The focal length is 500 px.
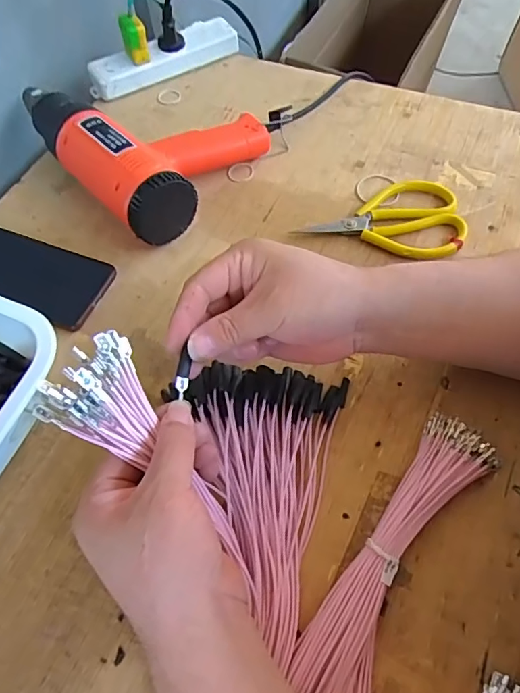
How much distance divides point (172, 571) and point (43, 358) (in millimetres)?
197

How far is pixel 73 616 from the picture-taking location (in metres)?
0.337

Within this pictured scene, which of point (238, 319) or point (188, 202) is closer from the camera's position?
point (238, 319)

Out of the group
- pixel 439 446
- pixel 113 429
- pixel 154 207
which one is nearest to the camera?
pixel 113 429

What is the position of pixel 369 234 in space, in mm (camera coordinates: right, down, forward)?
(107, -109, 486)

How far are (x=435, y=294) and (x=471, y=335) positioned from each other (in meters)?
0.041

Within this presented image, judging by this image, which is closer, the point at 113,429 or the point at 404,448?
the point at 113,429

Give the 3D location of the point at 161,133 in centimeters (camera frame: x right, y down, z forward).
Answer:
(-11.8, -25.6, 60.1)

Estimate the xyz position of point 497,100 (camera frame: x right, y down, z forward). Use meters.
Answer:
(0.810, -0.840, 1.706)

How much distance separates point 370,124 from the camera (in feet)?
1.912

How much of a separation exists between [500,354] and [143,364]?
285 mm

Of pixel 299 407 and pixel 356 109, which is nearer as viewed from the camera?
pixel 299 407

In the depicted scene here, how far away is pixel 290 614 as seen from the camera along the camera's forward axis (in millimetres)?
325

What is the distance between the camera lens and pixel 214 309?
0.344m

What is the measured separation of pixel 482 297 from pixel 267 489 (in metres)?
0.202

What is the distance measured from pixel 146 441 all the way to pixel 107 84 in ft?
1.625

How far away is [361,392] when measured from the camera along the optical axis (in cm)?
41.3

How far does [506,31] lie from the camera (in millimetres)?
1811

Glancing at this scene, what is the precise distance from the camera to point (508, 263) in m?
0.362

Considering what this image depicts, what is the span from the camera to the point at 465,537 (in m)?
0.353

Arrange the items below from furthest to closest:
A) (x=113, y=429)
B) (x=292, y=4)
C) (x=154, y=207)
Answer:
(x=292, y=4), (x=154, y=207), (x=113, y=429)

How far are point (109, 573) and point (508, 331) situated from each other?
0.299 meters

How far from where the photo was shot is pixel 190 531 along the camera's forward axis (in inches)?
10.25
